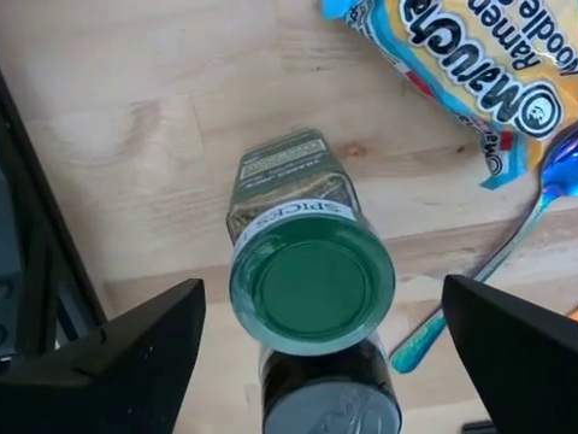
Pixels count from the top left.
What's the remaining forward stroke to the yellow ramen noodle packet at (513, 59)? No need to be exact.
5 cm
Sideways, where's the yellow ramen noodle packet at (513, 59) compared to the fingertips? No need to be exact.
right: 7 cm
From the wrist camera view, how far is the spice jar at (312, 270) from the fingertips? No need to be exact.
1 cm
